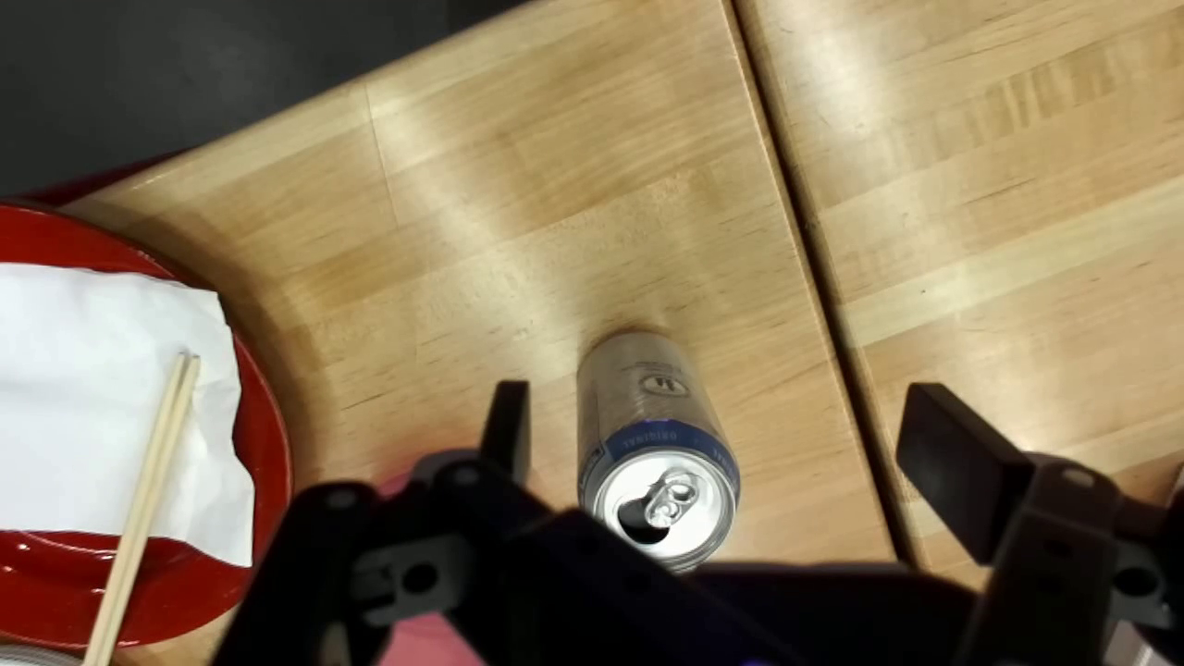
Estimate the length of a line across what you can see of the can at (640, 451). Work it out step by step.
Real span ~ 6.1 cm
Endpoints: (578, 451), (731, 451)
Apparent span = 731 - 578 = 153 px
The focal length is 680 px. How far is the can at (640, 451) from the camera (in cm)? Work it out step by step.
Depth = focal length * real span / apparent span = 680 * 6.1 / 153 = 27.1 cm
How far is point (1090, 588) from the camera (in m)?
0.083
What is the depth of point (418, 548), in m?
0.109
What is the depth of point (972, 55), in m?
0.322
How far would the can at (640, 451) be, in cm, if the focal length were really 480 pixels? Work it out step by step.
Depth = focal length * real span / apparent span = 480 * 6.1 / 153 = 19.1 cm
